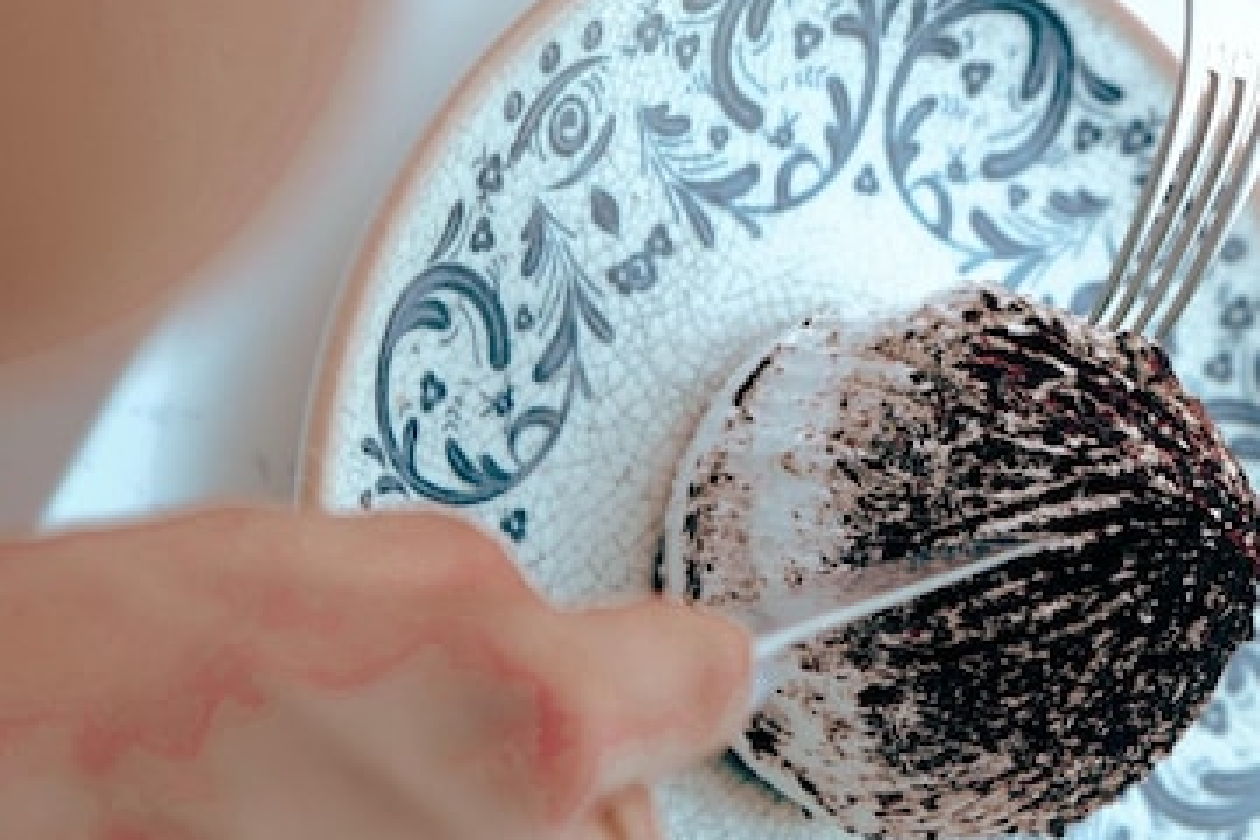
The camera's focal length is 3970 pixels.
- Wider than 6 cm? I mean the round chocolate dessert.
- Yep
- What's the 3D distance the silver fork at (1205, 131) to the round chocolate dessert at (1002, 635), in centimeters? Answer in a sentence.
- The direct distance between the silver fork at (1205, 131) and the round chocolate dessert at (1002, 635) works out to 9.4 cm.
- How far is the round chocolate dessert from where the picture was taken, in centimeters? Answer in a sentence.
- Relative to the camera, the round chocolate dessert sits at a depth of 59.3 cm.
